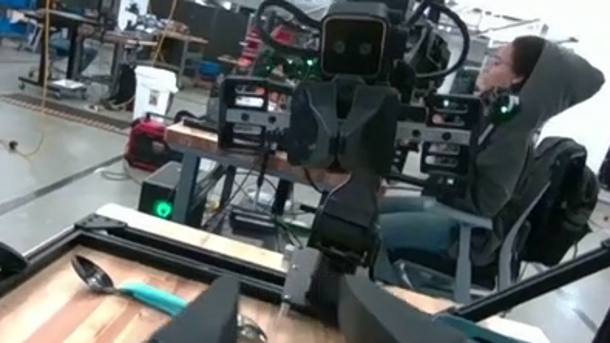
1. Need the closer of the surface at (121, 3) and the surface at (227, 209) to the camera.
surface at (227, 209)
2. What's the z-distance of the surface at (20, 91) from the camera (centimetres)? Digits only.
511
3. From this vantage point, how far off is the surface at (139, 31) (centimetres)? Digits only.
509
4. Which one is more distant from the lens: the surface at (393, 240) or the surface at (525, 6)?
surface at (525, 6)
